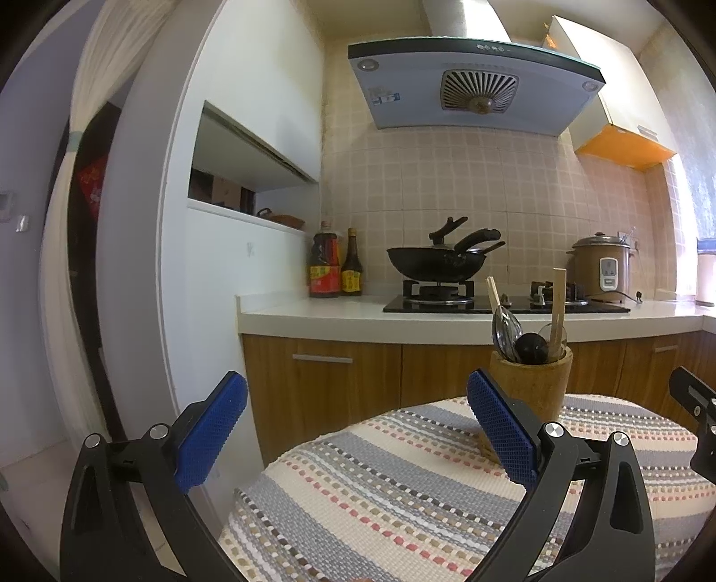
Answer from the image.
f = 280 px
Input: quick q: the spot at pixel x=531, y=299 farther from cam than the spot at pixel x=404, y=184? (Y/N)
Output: N
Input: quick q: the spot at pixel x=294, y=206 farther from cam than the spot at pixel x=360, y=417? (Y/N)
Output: Y
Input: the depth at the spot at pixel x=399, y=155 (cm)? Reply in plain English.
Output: 109.1 cm, roughly.
